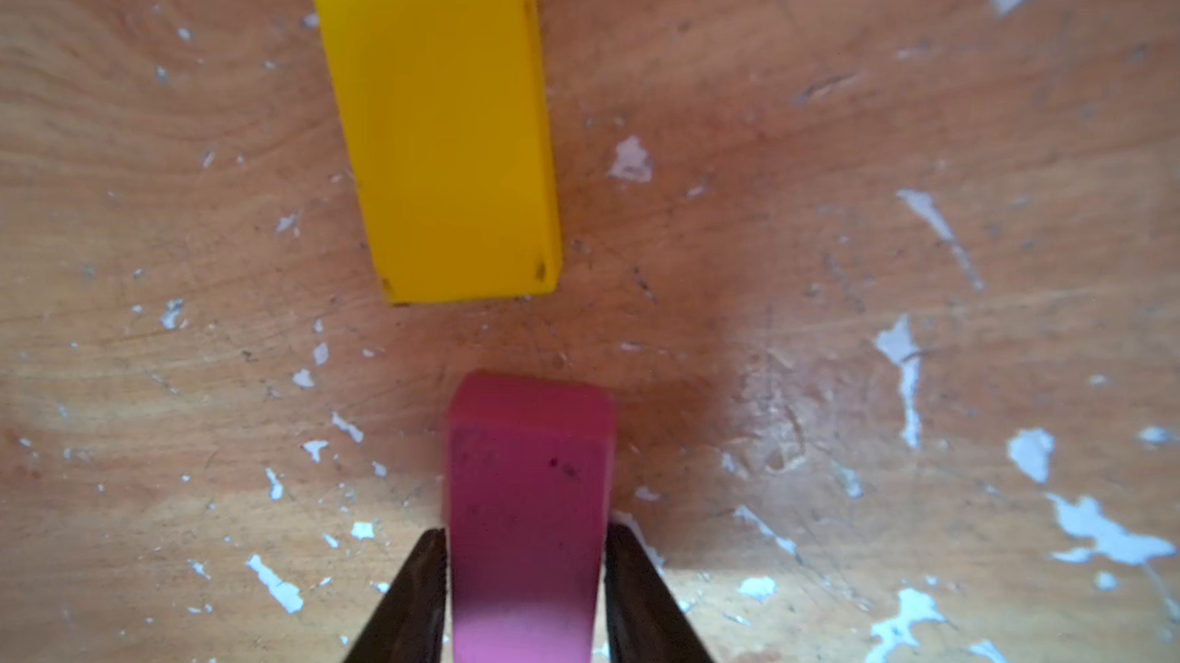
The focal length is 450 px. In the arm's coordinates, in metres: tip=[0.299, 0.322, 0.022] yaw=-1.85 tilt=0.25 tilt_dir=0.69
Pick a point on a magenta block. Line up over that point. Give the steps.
Magenta block: at (528, 461)
Going straight down, the gripper lands at: (532, 553)
Offset right in the picture ≈ 0.001 m
Offset up in the picture ≈ 0.028 m
Picture right, in the arm's axes = (cos(yaw), sin(yaw)) = (cos(-1.85), sin(-1.85)) = (-0.276, -0.961)
Picture up, in the arm's axes = (-sin(yaw), cos(yaw)) = (0.961, -0.276)
Move = offset right × picture right + offset up × picture up = 0.001 × (-0.276, -0.961) + 0.028 × (0.961, -0.276) = (0.027, -0.009) m
New position = tip + move = (0.299, 0.322) + (0.027, -0.009) = (0.326, 0.313) m
Distance to move = √(0.027² + (-0.009)²) = 0.028 m
Lined up before the move (within 0.02 m)? 0.028 ≥ 0.02, so no
